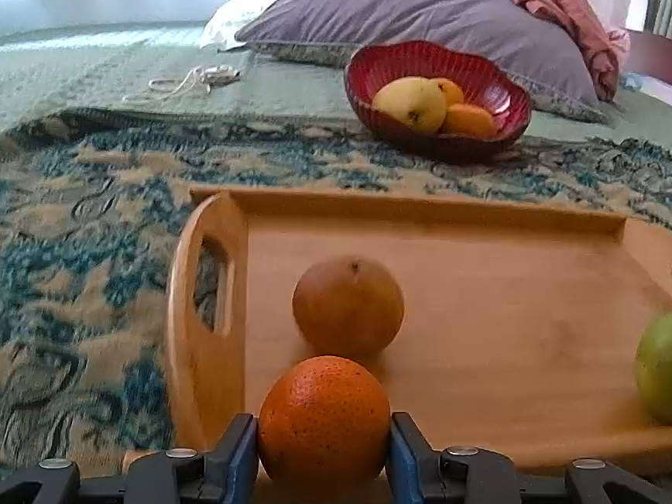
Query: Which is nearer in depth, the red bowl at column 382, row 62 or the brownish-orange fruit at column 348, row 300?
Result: the brownish-orange fruit
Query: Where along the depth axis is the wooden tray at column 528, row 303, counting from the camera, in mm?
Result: approx. 341 mm
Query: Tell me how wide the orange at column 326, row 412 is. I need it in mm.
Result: approx. 31 mm
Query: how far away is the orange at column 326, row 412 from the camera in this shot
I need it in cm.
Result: approx. 13.1 cm
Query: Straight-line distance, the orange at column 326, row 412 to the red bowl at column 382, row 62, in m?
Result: approx. 0.619 m
